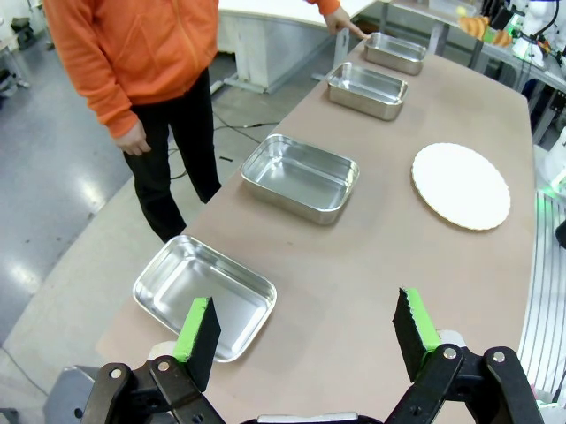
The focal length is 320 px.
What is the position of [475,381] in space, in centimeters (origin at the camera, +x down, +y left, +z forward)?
(5.3, -6.2, 8.1)

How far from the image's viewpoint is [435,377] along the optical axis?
78mm

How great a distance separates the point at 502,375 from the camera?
7.3cm

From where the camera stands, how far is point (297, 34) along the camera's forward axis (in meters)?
2.14

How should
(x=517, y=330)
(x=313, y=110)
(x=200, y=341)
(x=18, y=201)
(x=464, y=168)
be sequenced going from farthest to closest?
(x=18, y=201) → (x=313, y=110) → (x=464, y=168) → (x=517, y=330) → (x=200, y=341)

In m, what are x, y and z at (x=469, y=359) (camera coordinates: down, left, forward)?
(0.048, -0.063, 0.088)

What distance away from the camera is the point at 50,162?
191.1 cm

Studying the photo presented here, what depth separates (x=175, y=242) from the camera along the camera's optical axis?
462 mm

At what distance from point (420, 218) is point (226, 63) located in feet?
8.04

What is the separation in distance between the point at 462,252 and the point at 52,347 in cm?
174.2

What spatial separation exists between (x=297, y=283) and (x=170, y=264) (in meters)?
0.20

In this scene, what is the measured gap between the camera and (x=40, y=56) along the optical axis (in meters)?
3.25

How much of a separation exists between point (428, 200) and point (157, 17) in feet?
2.23

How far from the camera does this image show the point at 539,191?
75.6 centimetres

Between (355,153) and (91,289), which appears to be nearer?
(355,153)

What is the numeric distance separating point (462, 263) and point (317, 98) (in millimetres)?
506

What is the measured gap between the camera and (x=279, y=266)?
1.621ft

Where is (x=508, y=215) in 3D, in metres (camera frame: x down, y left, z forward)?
(-0.003, -0.461, 0.540)

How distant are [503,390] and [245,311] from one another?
413 mm

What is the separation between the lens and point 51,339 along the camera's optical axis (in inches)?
48.81

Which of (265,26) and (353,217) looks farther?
(265,26)

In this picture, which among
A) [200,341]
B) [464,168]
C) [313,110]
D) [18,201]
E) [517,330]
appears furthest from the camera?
[18,201]

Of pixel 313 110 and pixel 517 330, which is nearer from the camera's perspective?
pixel 517 330
